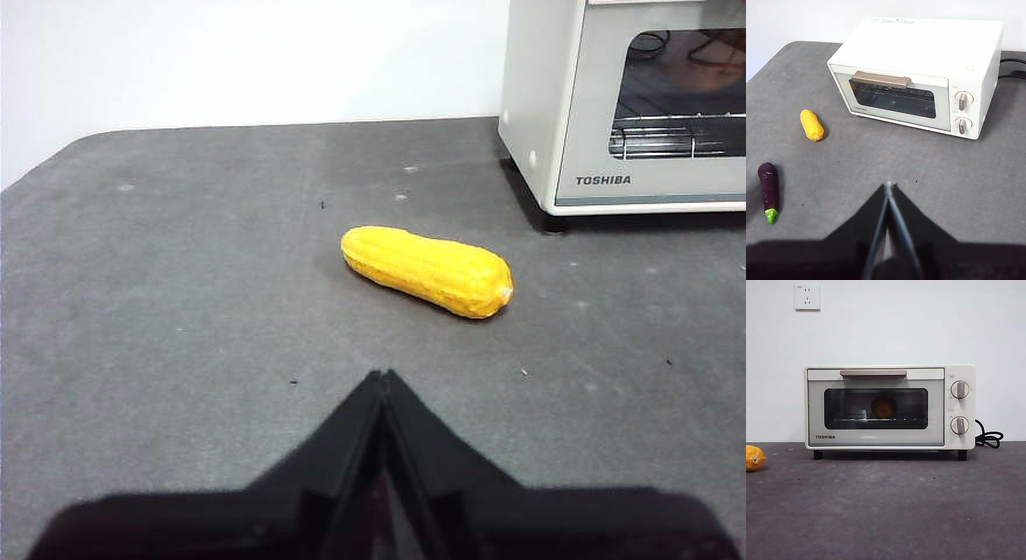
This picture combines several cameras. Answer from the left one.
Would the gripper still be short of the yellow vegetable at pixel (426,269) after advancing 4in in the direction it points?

yep

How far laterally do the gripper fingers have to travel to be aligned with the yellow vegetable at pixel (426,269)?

3cm right

